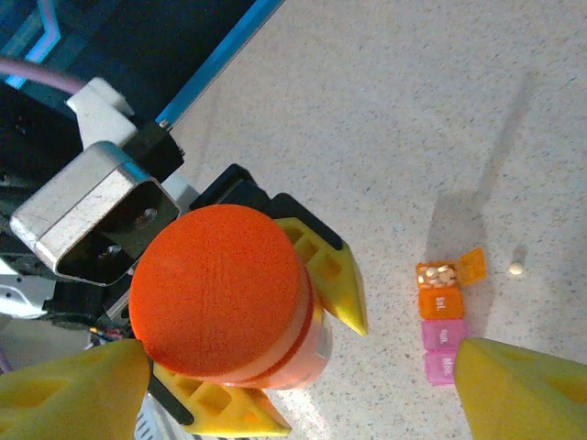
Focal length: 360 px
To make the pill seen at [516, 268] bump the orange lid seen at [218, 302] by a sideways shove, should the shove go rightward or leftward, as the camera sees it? leftward
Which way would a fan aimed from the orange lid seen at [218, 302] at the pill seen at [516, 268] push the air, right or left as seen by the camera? right
